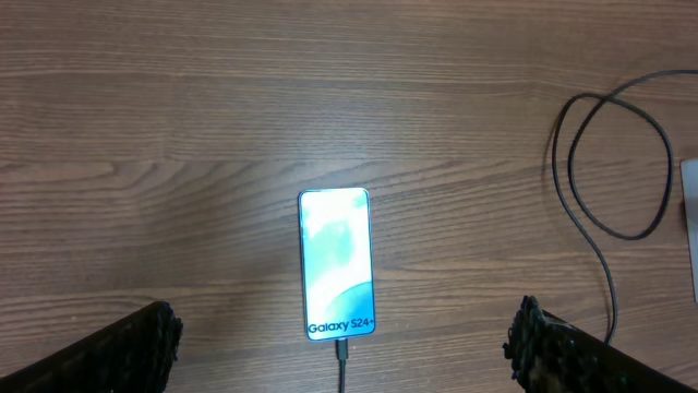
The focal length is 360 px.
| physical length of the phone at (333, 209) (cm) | 15.8 |
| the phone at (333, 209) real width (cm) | 7.4 |
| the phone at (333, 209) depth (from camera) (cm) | 37.8 |
